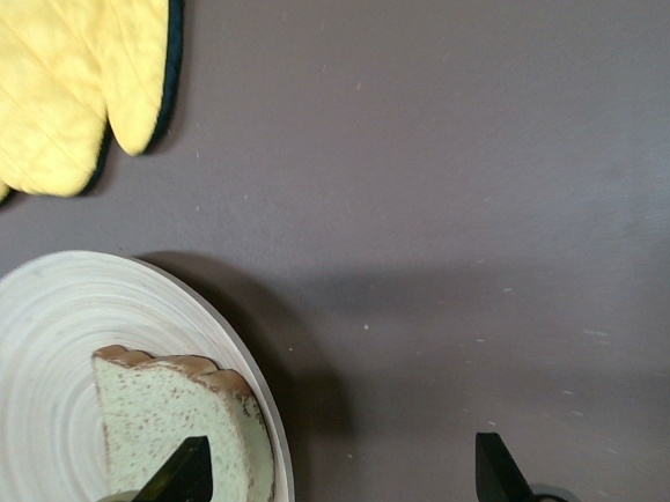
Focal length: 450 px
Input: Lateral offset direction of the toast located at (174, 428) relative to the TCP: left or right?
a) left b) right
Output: a
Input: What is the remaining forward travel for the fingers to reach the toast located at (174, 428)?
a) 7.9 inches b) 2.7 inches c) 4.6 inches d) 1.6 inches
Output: c
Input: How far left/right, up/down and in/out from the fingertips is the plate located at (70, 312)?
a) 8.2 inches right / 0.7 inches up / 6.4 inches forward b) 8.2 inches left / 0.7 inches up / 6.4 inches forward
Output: b
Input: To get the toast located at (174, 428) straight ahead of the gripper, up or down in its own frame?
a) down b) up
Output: a
